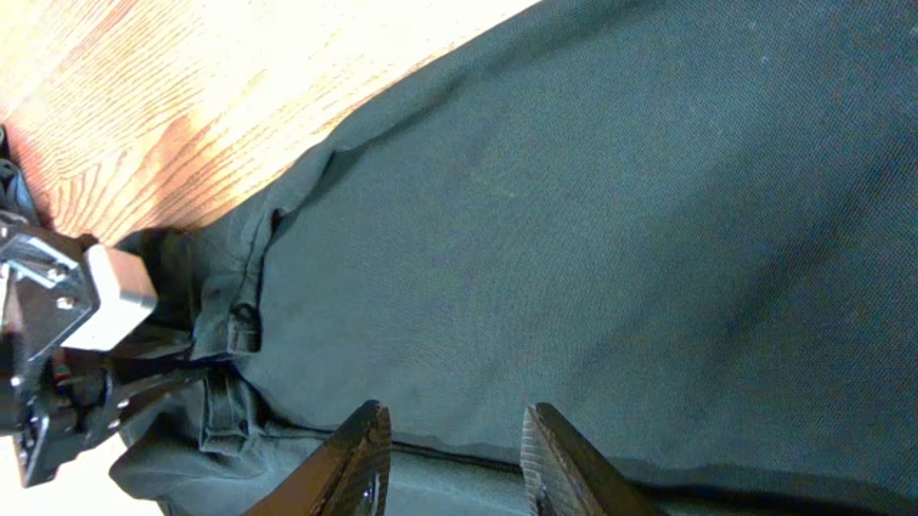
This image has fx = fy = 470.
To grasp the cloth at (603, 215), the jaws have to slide right.
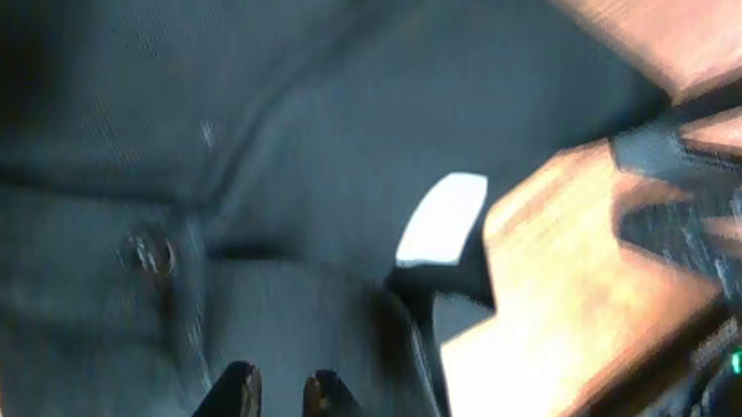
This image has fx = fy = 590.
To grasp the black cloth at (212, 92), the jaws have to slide left.
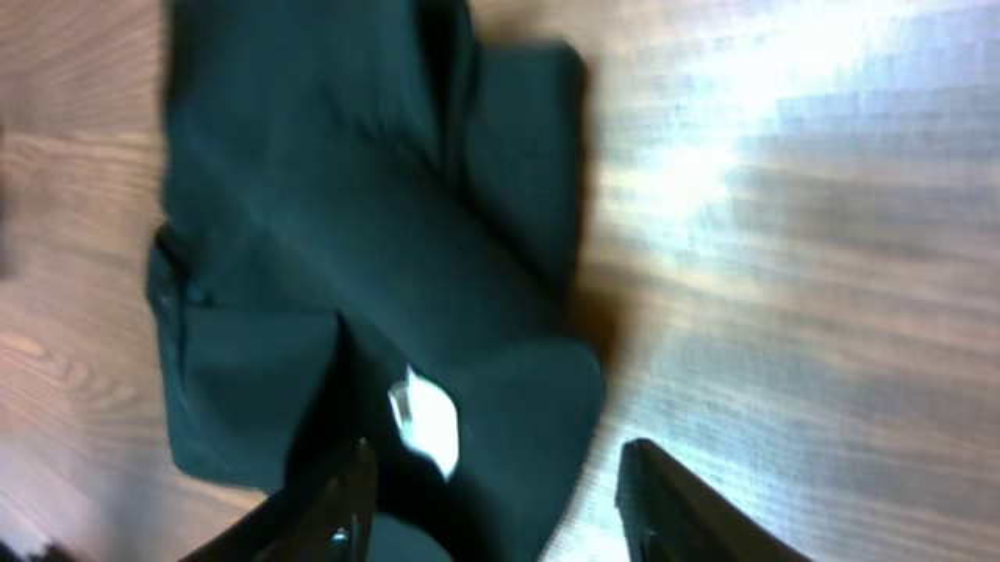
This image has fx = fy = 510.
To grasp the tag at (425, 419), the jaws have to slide left.
